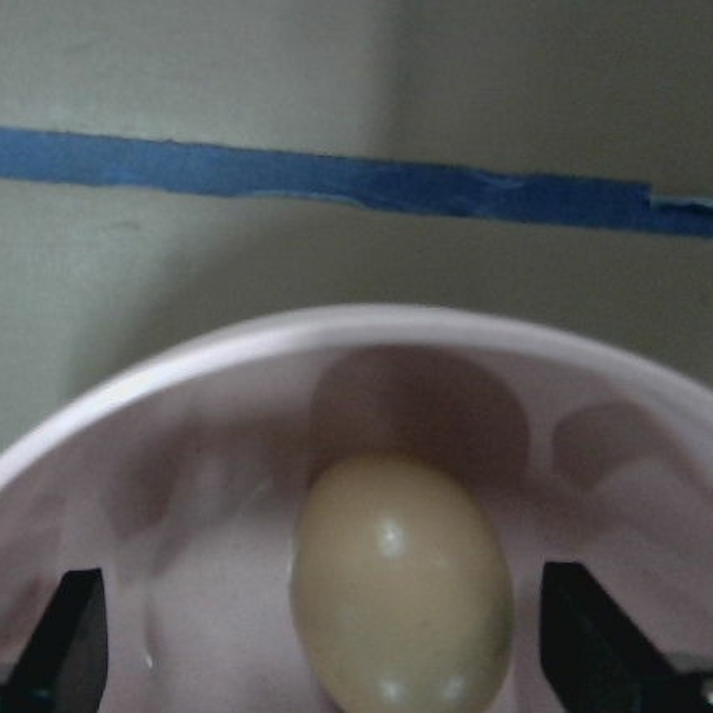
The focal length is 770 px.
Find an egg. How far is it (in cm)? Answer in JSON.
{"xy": [399, 573], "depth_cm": 13.8}
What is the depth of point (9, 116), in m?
0.150
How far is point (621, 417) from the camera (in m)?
0.148
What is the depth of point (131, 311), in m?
0.159
